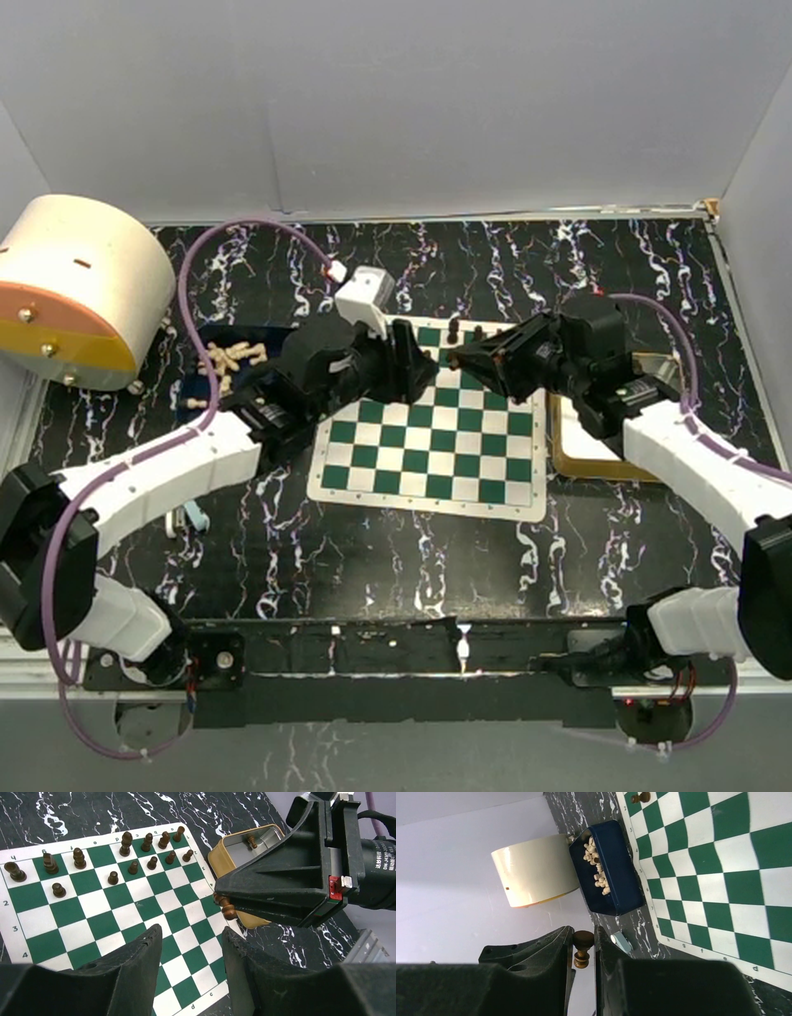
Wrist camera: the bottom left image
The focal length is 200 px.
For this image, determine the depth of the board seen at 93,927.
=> 29.4 centimetres
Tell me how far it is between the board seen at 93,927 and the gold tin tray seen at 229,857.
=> 25.3 centimetres
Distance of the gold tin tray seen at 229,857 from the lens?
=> 36.7 centimetres
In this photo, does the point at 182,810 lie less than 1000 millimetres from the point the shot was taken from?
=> Yes
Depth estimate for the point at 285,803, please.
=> 56.8 centimetres
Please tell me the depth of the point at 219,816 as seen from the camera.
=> 47.4 centimetres
